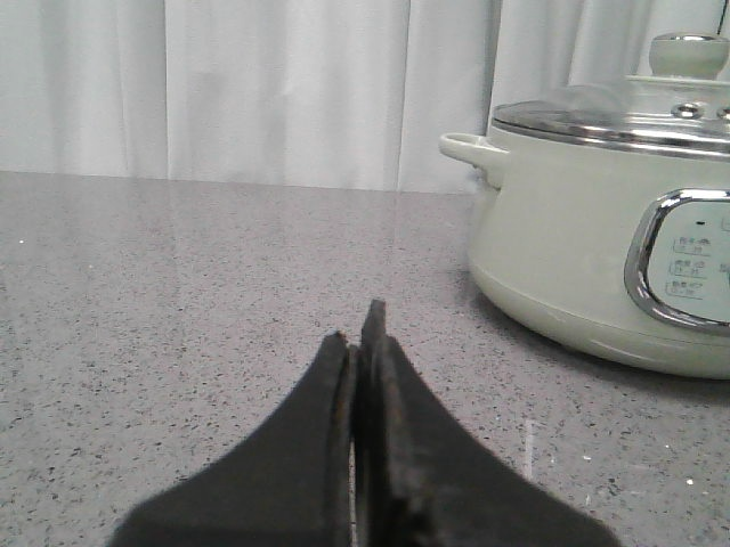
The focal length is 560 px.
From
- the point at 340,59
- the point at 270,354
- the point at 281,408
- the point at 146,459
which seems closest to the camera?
the point at 281,408

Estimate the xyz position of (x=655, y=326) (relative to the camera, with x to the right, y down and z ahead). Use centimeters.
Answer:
(15.4, 4.2, 30.0)

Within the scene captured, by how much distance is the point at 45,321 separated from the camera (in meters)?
0.363

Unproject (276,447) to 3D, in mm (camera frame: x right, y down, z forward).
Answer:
(-12, 26, 74)

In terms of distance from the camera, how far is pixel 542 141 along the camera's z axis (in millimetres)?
326

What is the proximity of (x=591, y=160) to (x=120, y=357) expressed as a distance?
28.6 cm

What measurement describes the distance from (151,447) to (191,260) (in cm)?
25.0

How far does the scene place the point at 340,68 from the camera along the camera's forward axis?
0.735 metres

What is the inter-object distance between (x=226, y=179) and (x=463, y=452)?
74.8 cm

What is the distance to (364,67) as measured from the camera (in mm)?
733

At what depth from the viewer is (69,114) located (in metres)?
0.746

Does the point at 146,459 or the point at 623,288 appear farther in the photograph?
the point at 623,288

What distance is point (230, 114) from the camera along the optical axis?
0.752m

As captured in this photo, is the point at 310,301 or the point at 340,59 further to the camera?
the point at 340,59

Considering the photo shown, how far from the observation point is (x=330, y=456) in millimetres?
75

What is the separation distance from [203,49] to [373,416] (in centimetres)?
71.2

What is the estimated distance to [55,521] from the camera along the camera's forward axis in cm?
21.0
